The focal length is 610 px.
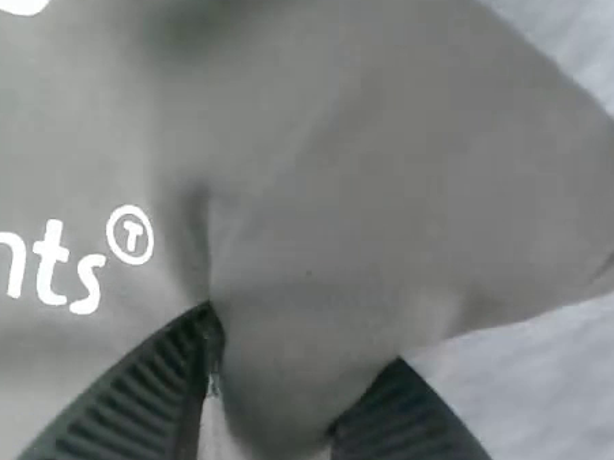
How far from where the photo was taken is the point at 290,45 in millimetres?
117

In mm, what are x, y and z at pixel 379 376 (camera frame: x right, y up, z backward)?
(13, -26, -109)

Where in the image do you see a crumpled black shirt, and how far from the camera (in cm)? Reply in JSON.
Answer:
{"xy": [309, 124], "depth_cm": 12.1}

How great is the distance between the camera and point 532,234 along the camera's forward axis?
4.92 inches

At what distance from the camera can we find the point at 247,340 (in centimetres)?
12.3

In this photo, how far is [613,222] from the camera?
0.406 ft

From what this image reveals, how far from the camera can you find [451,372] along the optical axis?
0.503 ft

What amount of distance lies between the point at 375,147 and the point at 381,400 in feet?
0.162

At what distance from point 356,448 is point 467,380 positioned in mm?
71

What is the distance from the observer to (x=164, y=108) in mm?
123

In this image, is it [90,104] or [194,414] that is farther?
[90,104]

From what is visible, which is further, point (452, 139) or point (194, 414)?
point (452, 139)

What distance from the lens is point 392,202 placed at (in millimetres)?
125

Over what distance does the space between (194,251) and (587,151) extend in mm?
82

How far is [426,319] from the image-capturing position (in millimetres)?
129

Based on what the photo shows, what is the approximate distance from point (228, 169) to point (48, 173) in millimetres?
39

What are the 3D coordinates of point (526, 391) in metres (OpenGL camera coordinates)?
(0.055, -0.040, -0.154)
